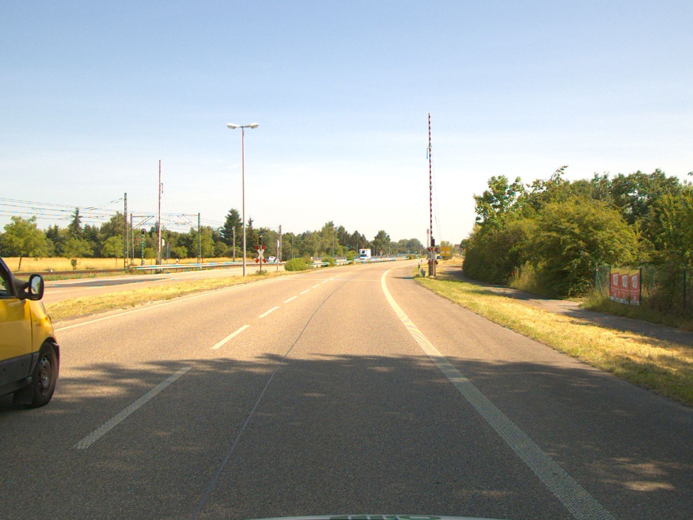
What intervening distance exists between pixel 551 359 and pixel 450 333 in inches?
143

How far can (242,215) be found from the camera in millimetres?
47779

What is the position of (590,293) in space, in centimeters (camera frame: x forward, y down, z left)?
(2906, 131, -1017)

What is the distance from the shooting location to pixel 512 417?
6756mm

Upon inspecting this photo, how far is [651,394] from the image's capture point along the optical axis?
7.93 m

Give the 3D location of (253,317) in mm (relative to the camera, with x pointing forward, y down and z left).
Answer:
(17319, 1353, 2306)

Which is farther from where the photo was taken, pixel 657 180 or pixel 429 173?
pixel 657 180

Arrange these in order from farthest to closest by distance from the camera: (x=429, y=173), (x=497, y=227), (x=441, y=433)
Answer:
(x=429, y=173), (x=497, y=227), (x=441, y=433)

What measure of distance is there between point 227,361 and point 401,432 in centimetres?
459

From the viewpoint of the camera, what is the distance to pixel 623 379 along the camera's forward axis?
29.1ft

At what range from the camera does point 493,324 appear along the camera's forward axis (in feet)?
53.1

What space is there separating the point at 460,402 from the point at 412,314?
443 inches

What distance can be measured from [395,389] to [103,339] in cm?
656

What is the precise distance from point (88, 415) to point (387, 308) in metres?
14.7

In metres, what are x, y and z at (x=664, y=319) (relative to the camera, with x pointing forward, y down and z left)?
(21.62, 1.76, -9.82)

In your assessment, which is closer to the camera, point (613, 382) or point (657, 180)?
point (613, 382)

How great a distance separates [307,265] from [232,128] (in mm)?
28763

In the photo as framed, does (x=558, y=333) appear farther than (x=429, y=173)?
No

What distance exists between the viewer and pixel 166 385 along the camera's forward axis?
8.19 m

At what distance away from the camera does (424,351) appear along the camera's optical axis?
11.5m

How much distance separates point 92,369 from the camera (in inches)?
365

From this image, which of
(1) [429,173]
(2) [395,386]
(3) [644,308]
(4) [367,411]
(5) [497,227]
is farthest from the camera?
(1) [429,173]

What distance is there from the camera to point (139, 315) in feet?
57.6
